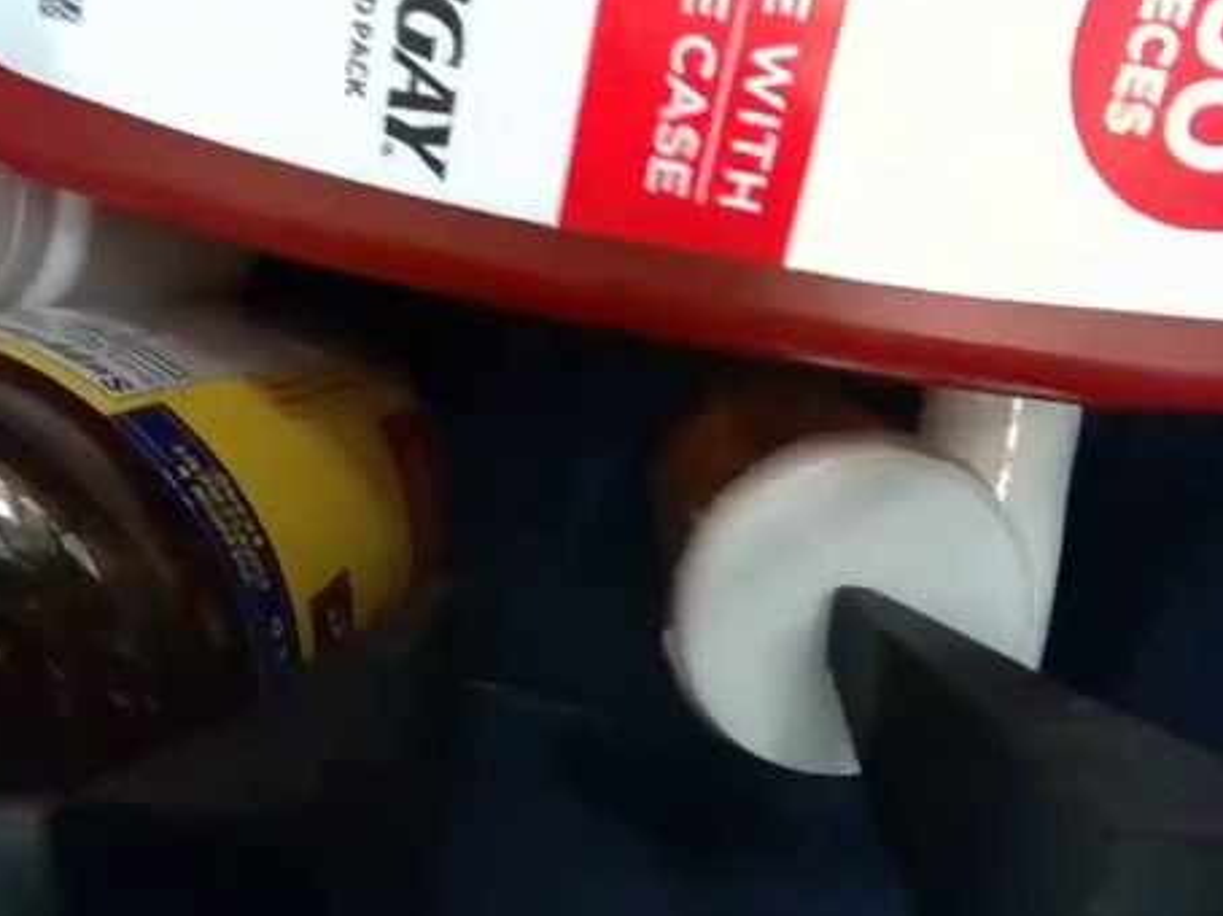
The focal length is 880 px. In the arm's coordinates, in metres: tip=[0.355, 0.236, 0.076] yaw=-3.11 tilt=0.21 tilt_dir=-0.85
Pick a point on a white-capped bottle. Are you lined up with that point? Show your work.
White-capped bottle: at (785, 618)
Where the gripper would land: (668, 628)
Offset right in the picture ≈ 0.014 m
Offset up in the picture ≈ 0.004 m
Picture right, in the arm's axes = (cos(yaw), sin(yaw)) = (cos(-3.11), sin(-3.11)) = (-1.000, -0.032)
Picture up, in the arm's axes = (-sin(yaw), cos(yaw)) = (0.032, -1.000)
Move = offset right × picture right + offset up × picture up = 0.014 × (-1.000, -0.032) + 0.004 × (0.032, -1.000) = (-0.014, -0.004) m
New position = tip + move = (0.355, 0.236) + (-0.014, -0.004) = (0.341, 0.232) m
Distance to move = √((-0.014)² + (-0.004)²) = 0.015 m
Lined up (within 0.02 m)? 0.015 < 0.02, so yes
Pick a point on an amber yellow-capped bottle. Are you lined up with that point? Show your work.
Amber yellow-capped bottle: at (68, 524)
Where the gripper would land: (668, 628)
Offset right in the picture ≈ -0.050 m
Offset up in the picture ≈ 0.022 m
Picture right, in the arm's axes = (cos(yaw), sin(yaw)) = (cos(-3.11), sin(-3.11)) = (-1.000, -0.032)
Picture up, in the arm's axes = (-sin(yaw), cos(yaw)) = (0.032, -1.000)
Move = offset right × picture right + offset up × picture up = -0.050 × (-1.000, -0.032) + 0.022 × (0.032, -1.000) = (0.051, -0.020) m
New position = tip + move = (0.355, 0.236) + (0.051, -0.020) = (0.406, 0.216) m
Distance to move = √(0.051² + (-0.020)²) = 0.055 m
Lined up (within 0.02 m)? 0.055 ≥ 0.02, so no
